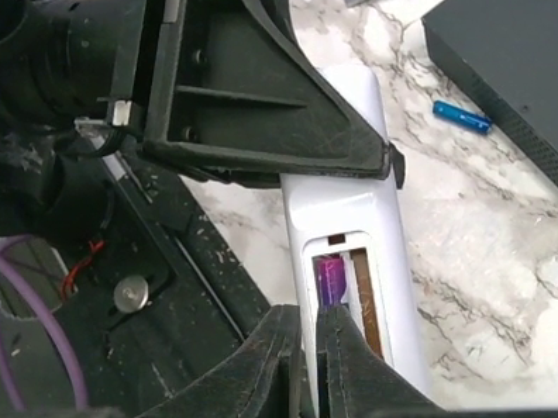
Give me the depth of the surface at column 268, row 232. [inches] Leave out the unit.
16.1
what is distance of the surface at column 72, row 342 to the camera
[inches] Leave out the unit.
17.1
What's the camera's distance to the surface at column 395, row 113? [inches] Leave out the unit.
16.1
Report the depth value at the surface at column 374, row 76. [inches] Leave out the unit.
8.6
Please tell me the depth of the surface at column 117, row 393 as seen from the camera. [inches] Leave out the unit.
15.9
